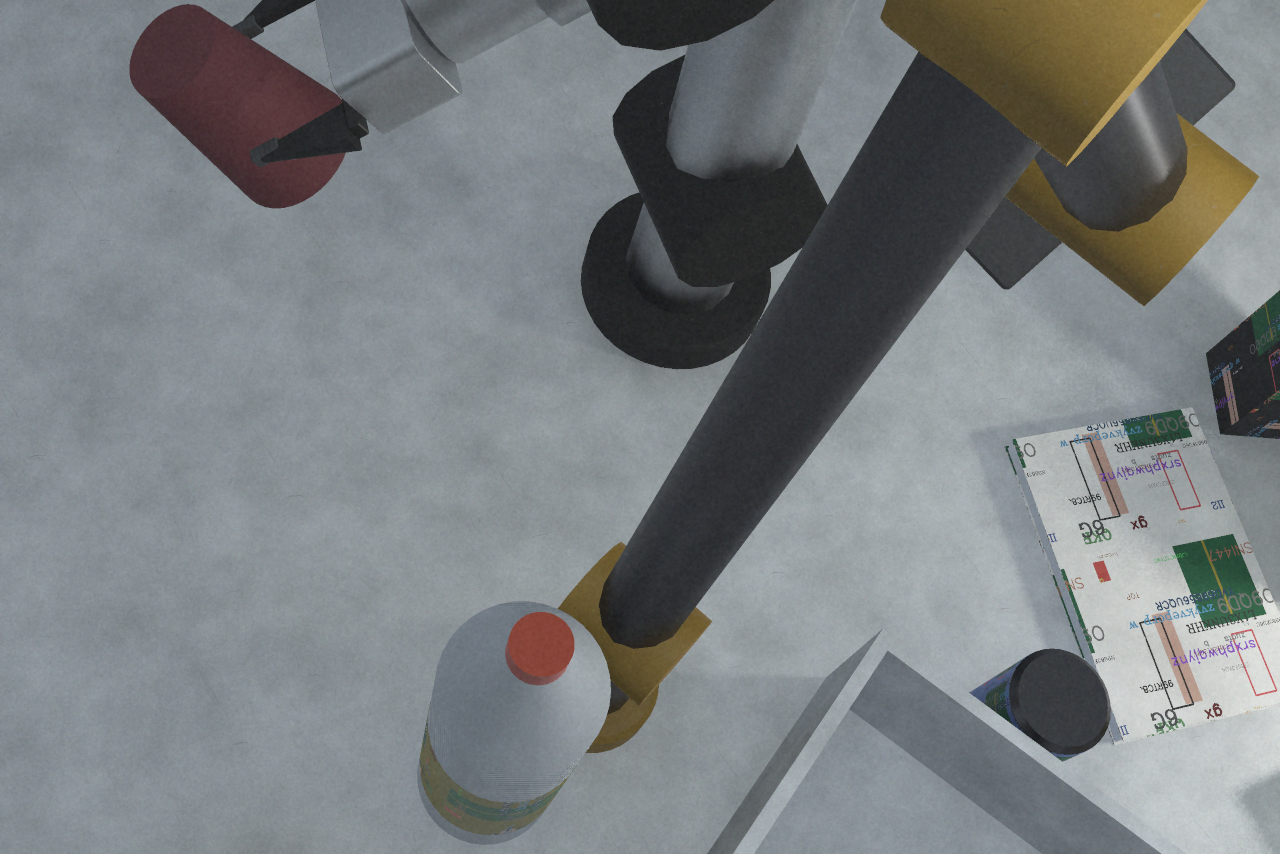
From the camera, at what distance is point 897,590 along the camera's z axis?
1.04 meters

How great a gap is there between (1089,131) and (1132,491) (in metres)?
0.75

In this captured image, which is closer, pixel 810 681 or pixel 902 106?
pixel 902 106

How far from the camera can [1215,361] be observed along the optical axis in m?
1.15

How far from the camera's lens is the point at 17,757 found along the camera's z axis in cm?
89.0

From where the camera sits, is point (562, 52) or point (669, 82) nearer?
point (669, 82)

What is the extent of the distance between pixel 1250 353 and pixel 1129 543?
0.18 m

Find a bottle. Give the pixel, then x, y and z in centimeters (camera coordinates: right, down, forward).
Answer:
(509,719), at (-6.1, 13.7, 68.5)

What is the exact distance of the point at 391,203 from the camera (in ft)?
3.59

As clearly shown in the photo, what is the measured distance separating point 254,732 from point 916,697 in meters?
0.42

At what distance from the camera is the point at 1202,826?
3.301 ft

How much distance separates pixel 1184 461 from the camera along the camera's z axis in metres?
1.11

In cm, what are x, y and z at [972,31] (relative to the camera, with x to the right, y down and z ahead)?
(9.1, -10.8, 39.9)

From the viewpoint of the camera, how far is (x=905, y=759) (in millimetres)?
985

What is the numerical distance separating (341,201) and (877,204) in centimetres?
69.0

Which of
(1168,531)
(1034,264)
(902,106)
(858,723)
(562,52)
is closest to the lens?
(902,106)

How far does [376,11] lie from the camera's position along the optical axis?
2.154 feet

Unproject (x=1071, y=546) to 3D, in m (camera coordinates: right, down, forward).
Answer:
(0.314, 0.087, 1.060)
